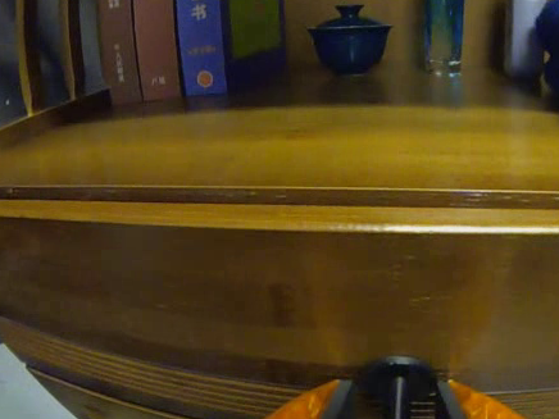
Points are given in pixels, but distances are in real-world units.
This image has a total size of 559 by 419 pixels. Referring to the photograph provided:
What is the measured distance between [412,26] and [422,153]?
35.2 centimetres

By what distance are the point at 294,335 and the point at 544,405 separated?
10.3 cm

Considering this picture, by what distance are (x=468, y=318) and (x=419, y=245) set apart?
0.034m

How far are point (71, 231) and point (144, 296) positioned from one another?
0.127 ft

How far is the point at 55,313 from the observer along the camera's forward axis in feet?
0.582

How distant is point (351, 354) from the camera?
13.2 centimetres

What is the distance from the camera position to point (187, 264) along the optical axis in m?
0.132

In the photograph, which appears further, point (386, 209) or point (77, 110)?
point (77, 110)

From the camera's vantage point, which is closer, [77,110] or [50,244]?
[50,244]

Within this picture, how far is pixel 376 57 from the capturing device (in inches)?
13.60

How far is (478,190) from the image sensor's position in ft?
0.350

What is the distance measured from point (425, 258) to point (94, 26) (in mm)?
371

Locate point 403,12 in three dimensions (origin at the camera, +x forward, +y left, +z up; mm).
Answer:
(402, -122, 252)

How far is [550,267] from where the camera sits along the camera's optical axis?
0.318 feet

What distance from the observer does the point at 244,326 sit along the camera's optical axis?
13.9 centimetres

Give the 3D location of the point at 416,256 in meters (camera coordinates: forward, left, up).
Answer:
(0.108, -0.036, -0.015)

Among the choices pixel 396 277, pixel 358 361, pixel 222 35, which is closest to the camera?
pixel 396 277

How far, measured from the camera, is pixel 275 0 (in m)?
0.403

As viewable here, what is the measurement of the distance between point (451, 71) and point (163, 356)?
1.113 ft

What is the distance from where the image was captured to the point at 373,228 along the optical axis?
10.8 centimetres

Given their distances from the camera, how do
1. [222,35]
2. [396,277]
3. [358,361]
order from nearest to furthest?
1. [396,277]
2. [358,361]
3. [222,35]

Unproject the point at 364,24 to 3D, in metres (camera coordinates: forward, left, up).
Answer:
(0.326, -0.064, 0.183)
